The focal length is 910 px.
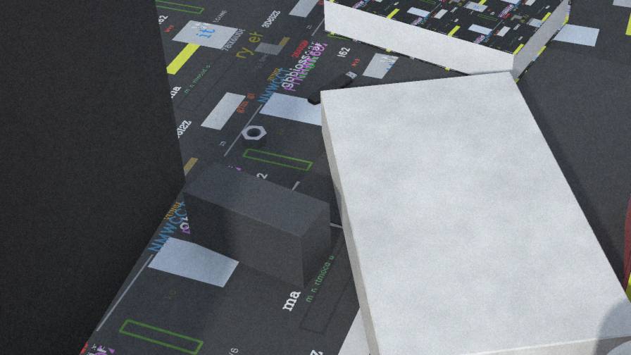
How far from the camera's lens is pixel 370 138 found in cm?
59.0

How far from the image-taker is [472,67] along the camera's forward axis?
2.298ft

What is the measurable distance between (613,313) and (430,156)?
156 mm

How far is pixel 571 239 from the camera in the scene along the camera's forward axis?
1.681 feet

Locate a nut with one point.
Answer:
(254, 136)

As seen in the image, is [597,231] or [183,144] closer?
[597,231]

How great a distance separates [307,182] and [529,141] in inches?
5.86

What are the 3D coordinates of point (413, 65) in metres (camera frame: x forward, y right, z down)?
(0.720, 0.077, -0.089)

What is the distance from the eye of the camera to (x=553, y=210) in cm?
53.1

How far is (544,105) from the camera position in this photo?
0.672 m

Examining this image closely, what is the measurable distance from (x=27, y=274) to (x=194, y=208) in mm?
196

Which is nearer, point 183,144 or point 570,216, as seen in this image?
point 570,216

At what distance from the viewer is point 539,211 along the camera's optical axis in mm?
531

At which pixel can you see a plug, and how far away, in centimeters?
(332, 84), 69.6 centimeters

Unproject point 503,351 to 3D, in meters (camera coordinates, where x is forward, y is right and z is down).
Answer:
(0.455, 0.094, 0.087)

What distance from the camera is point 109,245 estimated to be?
428mm

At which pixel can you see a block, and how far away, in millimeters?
(259, 223), 527 millimeters

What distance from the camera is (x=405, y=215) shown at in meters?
0.532

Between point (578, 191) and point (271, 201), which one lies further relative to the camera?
point (578, 191)

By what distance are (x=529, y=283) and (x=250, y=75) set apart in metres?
0.316
